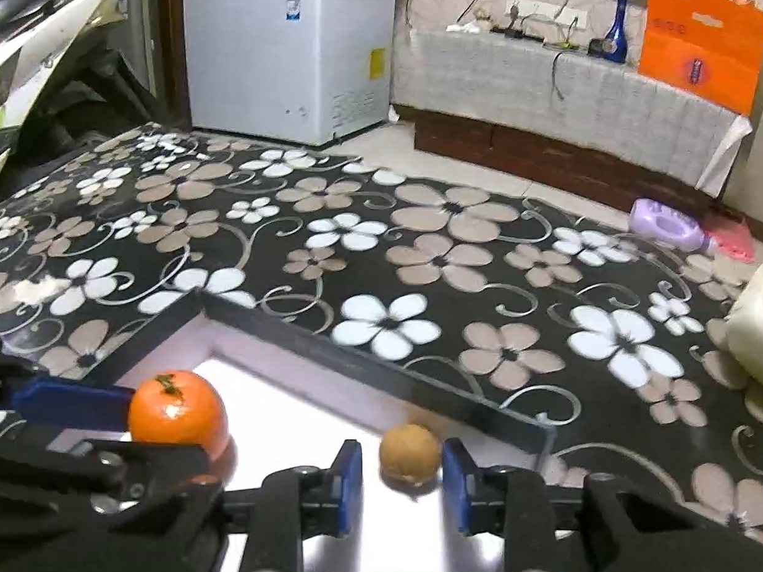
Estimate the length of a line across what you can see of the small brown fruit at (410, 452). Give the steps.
True size ≈ 2.4 cm
Edges: (401, 482), (419, 424)
Size in the image = √((419 − 401)² + (482 − 424)²) = 61 px
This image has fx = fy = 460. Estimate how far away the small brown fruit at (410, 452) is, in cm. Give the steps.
Distance from the camera = focal length × true size / size in the image = 460 × 2.4 / 61 = 18.1 cm
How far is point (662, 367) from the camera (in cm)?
24.4
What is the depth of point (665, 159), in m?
1.280
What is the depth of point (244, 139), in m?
1.822
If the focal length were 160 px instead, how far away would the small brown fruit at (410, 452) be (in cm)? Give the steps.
Distance from the camera = focal length × true size / size in the image = 160 × 2.4 / 61 = 6.3 cm
